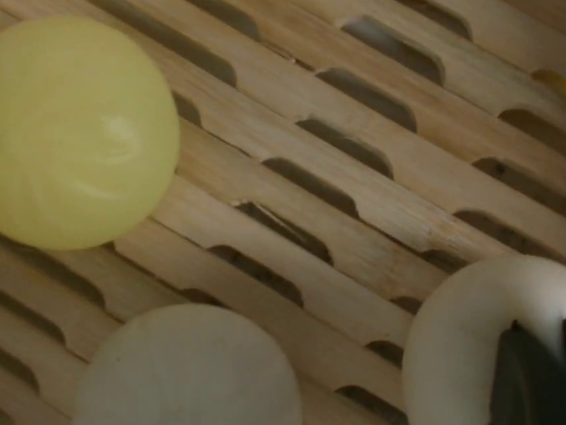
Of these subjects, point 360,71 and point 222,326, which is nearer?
point 222,326

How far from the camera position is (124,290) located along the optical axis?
6.45 inches

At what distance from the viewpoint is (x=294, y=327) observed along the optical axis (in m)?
0.158

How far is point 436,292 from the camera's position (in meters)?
0.139

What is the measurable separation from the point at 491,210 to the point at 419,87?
3.9 cm

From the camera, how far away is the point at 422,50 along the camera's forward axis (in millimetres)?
167

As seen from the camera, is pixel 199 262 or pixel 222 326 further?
pixel 199 262

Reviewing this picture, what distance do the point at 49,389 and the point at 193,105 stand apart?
86 millimetres

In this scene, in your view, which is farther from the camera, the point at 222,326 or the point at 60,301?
the point at 60,301

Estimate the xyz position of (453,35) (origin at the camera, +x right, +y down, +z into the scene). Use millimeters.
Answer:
(48, -49, 167)

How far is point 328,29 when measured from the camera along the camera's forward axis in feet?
0.558

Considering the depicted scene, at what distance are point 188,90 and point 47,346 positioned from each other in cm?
8.0

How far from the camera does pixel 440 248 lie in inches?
6.22

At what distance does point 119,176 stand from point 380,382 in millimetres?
83

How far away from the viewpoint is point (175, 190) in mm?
168

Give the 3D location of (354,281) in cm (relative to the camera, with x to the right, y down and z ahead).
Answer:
(1.9, 1.8, 15.8)

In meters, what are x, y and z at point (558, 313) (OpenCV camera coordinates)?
(0.054, 0.020, 0.116)

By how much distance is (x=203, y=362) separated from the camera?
134mm

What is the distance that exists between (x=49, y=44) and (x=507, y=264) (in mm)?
115

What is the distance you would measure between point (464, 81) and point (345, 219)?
5.1 cm

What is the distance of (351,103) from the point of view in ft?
0.545
